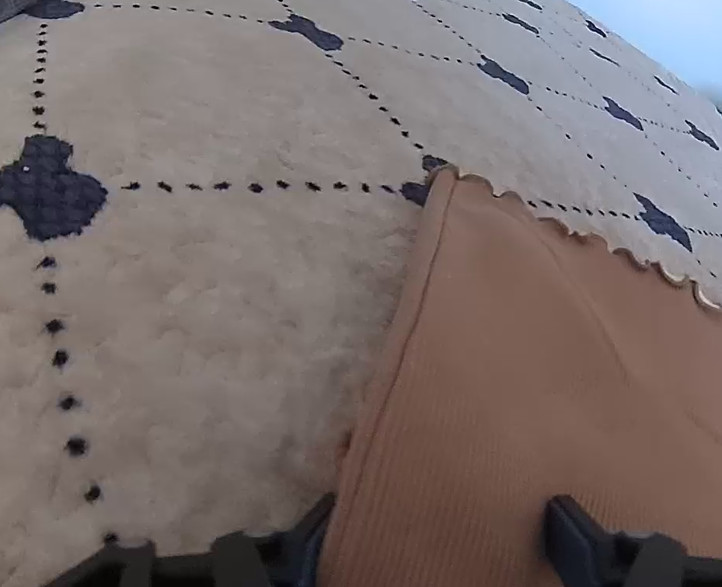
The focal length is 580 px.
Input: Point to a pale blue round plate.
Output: no pale blue round plate in view
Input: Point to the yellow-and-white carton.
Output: not visible
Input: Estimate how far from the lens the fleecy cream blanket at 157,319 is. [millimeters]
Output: ~178 mm
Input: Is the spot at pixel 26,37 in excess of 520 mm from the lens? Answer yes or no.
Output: no
